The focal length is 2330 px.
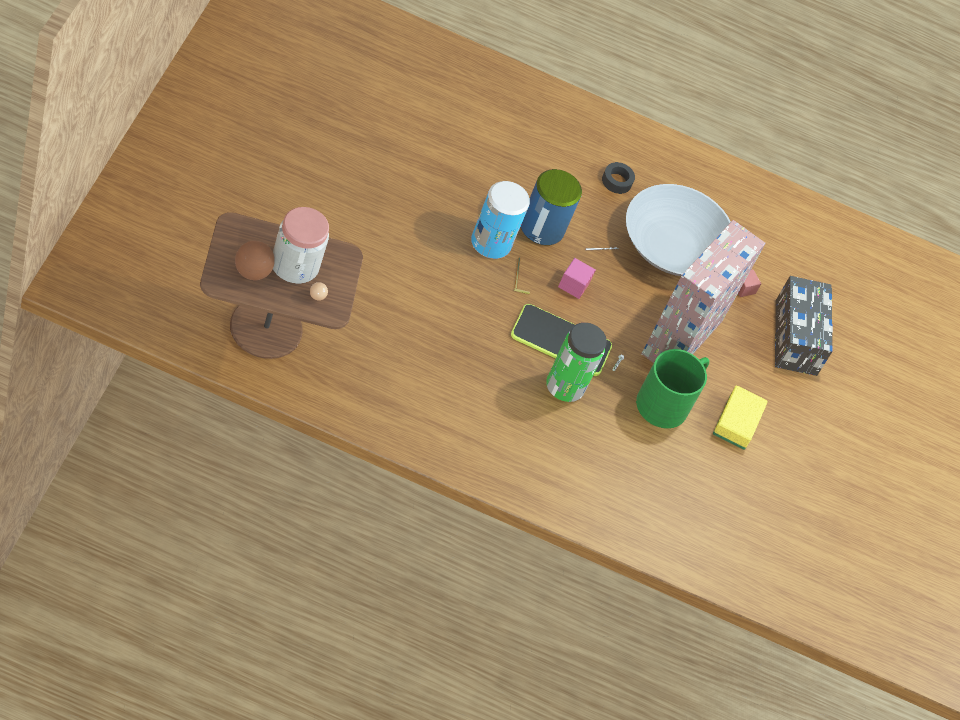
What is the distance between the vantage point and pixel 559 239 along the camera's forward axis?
12.193 feet

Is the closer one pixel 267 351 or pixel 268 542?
pixel 267 351

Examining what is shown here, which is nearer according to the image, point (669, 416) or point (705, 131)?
point (669, 416)

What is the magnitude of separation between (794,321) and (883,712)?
45.73 inches

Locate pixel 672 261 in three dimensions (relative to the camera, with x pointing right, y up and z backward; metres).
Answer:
(0.310, 0.159, -3.757)

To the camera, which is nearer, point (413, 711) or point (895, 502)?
point (895, 502)

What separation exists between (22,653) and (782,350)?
147.9 cm

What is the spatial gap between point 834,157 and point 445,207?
182.8 centimetres

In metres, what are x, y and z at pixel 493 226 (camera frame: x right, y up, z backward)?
(0.021, 0.207, -3.611)

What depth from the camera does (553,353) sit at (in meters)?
3.59

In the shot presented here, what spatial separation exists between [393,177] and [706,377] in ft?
2.00

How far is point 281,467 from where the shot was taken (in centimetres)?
449.4

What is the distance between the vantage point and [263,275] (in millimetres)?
3323

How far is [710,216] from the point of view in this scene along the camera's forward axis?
149.49 inches

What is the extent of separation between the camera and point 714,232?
3.79m

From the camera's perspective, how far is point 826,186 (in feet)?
17.24

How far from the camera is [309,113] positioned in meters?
3.76
